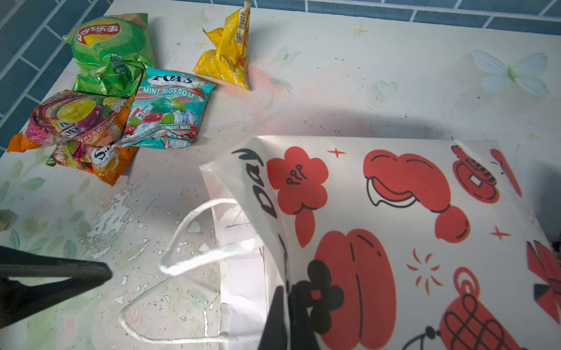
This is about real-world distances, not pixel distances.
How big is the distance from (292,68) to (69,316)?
1.690 ft

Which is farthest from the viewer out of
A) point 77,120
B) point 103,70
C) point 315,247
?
point 103,70

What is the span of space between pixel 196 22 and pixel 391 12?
0.41m

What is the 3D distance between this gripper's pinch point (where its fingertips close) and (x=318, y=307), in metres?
0.02

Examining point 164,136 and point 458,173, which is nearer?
point 458,173

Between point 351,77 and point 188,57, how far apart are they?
1.095ft

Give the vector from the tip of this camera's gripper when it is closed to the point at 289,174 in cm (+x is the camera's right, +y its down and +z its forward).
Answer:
(0.4, -5.6, 4.3)

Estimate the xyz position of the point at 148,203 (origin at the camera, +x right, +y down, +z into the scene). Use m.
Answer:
(-0.228, 0.031, 0.329)

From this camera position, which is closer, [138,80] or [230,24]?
[230,24]

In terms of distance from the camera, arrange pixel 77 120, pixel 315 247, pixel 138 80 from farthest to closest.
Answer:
1. pixel 138 80
2. pixel 77 120
3. pixel 315 247

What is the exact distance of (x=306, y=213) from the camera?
127 mm

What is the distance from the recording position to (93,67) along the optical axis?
359 mm

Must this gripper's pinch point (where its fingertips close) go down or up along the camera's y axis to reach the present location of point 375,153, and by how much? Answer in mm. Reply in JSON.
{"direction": "up", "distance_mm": 72}

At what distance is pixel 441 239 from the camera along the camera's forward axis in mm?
126

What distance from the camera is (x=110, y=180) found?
32.5 cm

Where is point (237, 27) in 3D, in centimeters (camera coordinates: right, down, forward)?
(-7.7, -23.6, 31.9)

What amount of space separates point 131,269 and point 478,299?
396 mm

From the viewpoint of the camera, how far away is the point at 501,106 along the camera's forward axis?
30.0 centimetres

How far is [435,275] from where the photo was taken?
0.12 metres

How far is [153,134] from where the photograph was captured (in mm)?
324

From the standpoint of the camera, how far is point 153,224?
317 millimetres

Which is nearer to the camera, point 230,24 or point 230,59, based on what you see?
point 230,24

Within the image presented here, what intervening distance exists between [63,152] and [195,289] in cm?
32.8

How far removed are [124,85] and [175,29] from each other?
6.96 inches

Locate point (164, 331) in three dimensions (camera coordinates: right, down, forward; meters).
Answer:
(-0.165, 0.187, 0.267)

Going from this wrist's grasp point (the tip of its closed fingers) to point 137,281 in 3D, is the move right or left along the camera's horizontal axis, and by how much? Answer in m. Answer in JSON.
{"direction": "left", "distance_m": 0.218}

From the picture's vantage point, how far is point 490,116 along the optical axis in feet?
0.98
